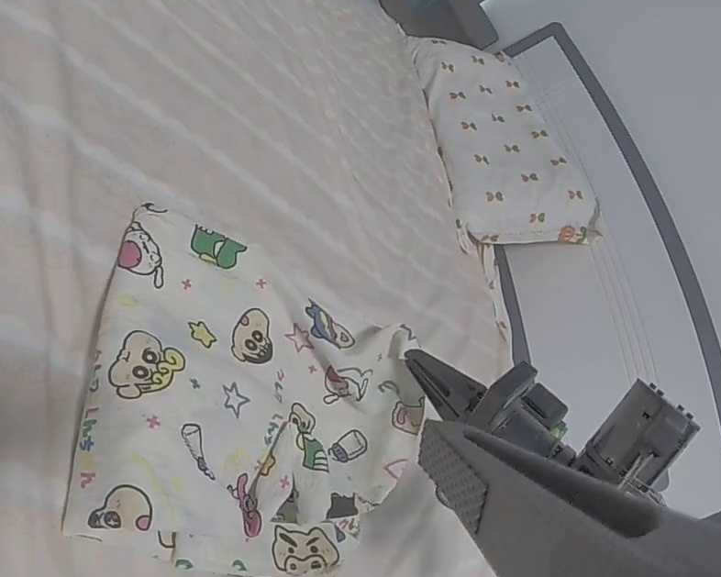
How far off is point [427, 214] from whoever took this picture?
931 mm

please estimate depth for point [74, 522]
218 mm

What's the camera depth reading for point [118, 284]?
278 mm

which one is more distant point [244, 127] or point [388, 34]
point [388, 34]

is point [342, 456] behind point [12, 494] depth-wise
yes

